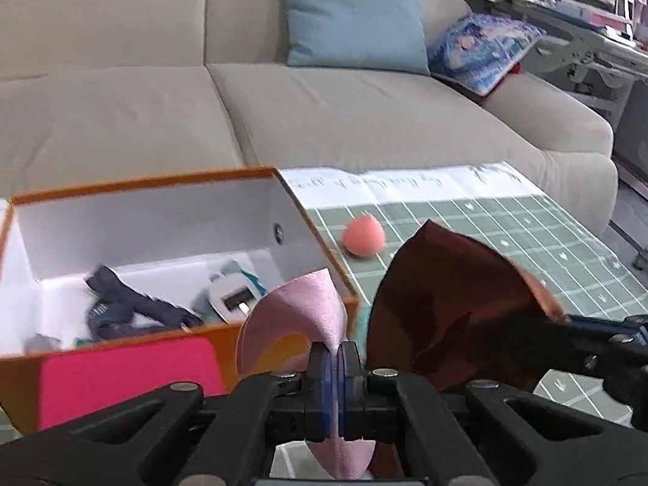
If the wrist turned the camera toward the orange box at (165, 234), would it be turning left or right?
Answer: Left.
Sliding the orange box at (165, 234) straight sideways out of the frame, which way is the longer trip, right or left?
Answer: Right.
